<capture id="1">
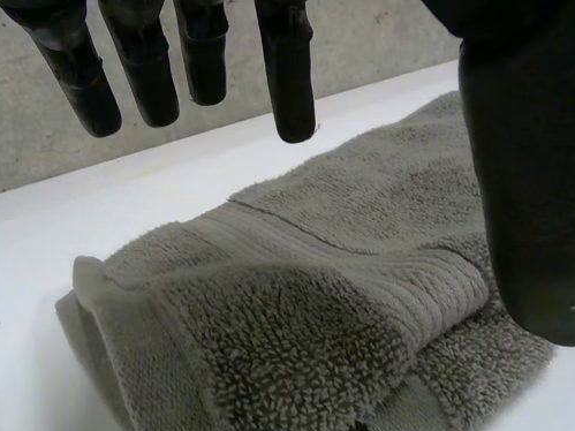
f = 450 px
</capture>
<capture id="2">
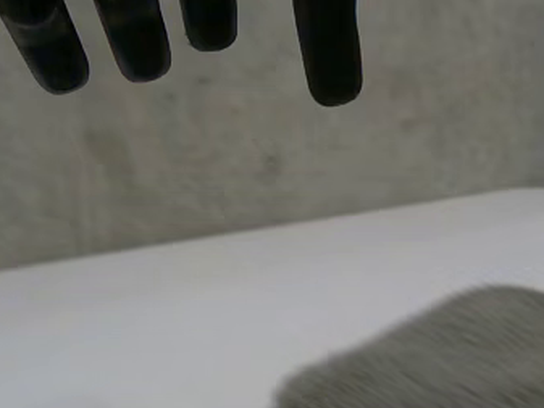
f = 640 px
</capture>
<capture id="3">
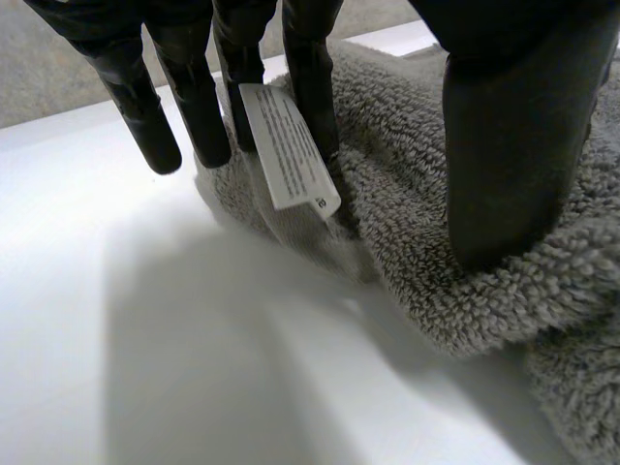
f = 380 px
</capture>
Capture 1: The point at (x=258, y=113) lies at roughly 717 millimetres from the camera.
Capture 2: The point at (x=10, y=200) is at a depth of 607 millimetres.
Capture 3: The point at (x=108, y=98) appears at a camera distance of 558 millimetres.
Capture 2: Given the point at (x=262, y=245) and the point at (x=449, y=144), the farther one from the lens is the point at (x=449, y=144).
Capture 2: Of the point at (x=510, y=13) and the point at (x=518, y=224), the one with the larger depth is the point at (x=510, y=13).
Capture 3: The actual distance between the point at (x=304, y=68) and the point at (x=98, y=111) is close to 478 millimetres.
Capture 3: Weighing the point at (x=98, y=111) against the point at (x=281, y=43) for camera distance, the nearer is the point at (x=98, y=111).
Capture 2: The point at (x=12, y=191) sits 607 millimetres from the camera.
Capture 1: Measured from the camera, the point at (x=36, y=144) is 569 millimetres away.
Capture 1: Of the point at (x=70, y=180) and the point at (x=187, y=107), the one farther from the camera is the point at (x=187, y=107).
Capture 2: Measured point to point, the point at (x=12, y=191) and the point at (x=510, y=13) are 680 millimetres apart.
